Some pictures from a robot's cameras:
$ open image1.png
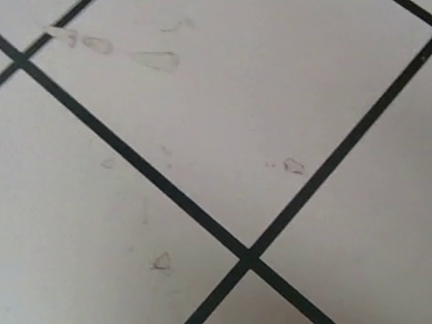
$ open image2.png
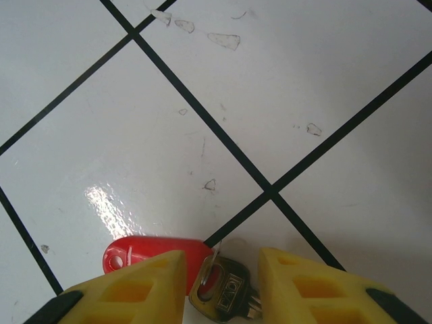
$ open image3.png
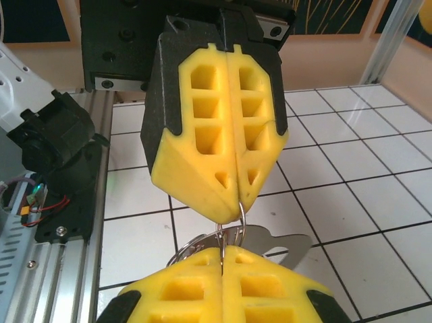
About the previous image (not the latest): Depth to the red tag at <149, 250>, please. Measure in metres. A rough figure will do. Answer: That's 0.11 metres.
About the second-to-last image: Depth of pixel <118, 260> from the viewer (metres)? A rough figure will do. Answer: Close to 0.11 metres.
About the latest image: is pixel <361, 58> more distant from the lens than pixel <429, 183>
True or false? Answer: True
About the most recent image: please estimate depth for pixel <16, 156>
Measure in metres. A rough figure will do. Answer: 0.47 metres or so.
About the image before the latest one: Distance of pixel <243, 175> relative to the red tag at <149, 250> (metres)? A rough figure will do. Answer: Approximately 0.05 metres.
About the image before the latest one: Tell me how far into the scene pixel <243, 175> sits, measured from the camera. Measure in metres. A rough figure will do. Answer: Maybe 0.11 metres.
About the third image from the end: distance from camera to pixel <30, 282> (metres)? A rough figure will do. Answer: Maybe 0.16 metres.
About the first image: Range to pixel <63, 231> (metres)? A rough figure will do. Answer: About 0.16 metres.
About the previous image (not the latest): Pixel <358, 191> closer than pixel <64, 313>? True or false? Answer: False
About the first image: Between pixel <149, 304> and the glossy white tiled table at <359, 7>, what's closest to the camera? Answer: I'd say pixel <149, 304>.
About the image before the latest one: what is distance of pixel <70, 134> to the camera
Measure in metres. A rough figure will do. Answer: 0.13 metres or so.
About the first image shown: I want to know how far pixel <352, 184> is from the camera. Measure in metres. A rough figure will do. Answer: Roughly 0.16 metres.
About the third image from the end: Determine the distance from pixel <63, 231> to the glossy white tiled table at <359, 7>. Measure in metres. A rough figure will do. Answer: It's about 0.12 metres.
